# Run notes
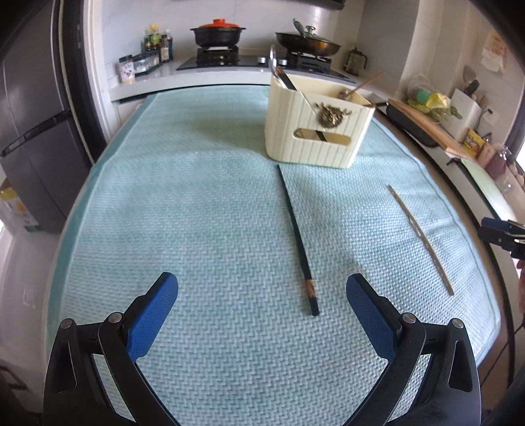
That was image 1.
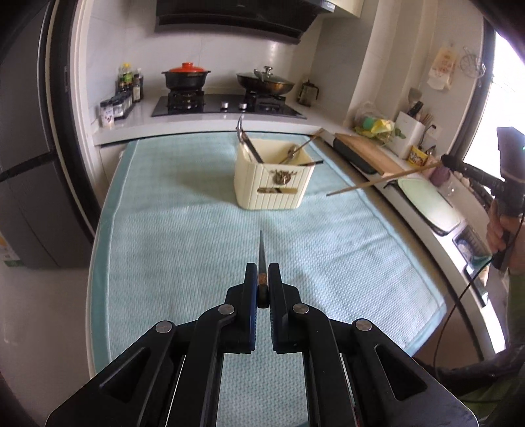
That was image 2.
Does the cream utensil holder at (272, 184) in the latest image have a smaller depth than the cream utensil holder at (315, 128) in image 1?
Nope.
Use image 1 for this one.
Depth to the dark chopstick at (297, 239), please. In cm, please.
23.7 cm.
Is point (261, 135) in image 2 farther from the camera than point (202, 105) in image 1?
Yep.
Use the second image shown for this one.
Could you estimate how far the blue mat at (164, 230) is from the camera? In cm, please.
39.1 cm.
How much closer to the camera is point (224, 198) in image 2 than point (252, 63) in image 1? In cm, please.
17.6 cm.
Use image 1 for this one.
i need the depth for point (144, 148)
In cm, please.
33.1 cm.
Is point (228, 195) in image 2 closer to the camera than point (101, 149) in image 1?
Yep.
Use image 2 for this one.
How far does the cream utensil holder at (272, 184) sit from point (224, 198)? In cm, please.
13.0 cm.
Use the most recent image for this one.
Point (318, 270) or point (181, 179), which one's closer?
Point (318, 270).
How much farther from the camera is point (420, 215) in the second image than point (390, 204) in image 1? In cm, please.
21.0 cm.
